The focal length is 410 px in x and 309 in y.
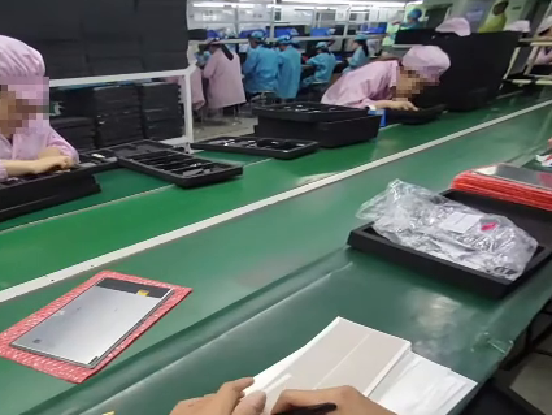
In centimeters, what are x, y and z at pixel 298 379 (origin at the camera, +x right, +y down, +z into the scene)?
(3.1, 26.3, 43.8)

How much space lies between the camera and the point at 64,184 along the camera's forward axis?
3.497ft

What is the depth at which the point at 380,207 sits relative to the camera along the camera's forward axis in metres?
0.899

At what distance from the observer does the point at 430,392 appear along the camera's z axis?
0.452 m

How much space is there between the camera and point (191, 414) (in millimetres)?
299

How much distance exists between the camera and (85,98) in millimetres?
2134

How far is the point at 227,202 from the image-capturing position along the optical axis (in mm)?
1167

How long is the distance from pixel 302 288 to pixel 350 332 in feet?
0.524

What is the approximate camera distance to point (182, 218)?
1.037 m

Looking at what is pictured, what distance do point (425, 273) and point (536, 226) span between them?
32.6 centimetres

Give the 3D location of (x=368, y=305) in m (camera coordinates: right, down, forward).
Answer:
(0.147, 0.205, 0.645)

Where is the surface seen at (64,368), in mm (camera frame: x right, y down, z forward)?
(-271, 268, 443)

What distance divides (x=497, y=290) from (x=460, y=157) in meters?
1.580

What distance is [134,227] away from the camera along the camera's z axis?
3.125ft

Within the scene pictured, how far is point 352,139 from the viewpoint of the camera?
1802mm
